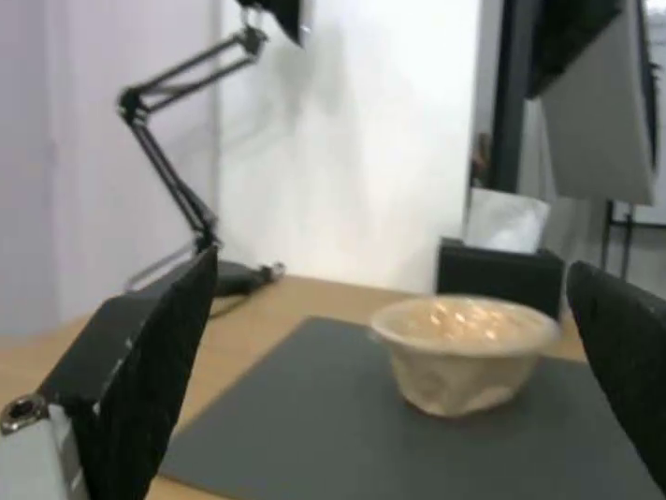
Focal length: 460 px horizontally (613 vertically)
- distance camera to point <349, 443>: 406 mm.
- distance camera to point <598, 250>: 2745 mm.
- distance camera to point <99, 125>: 1045 mm.
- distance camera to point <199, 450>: 389 mm.
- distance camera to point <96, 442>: 77 mm.
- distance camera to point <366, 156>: 912 mm.
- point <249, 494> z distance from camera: 342 mm.
